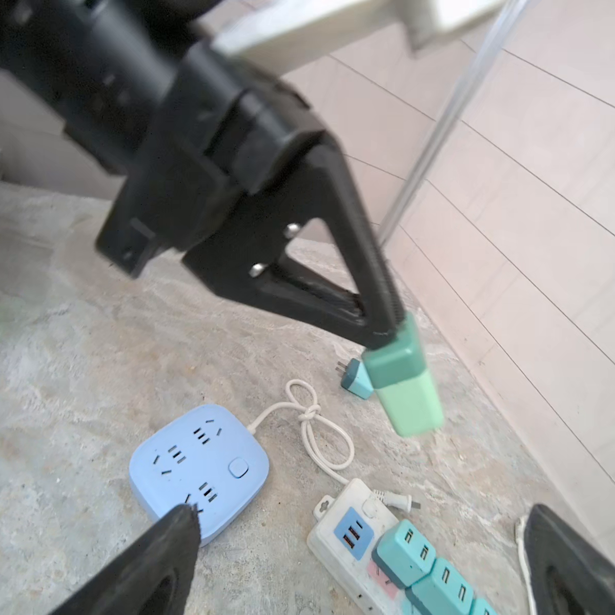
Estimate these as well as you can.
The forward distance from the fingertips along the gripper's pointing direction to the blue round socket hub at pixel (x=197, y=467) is 158 mm.
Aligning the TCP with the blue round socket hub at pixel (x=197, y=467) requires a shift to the left.
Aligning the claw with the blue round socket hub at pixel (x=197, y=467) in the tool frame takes 142 mm left and 153 mm down.
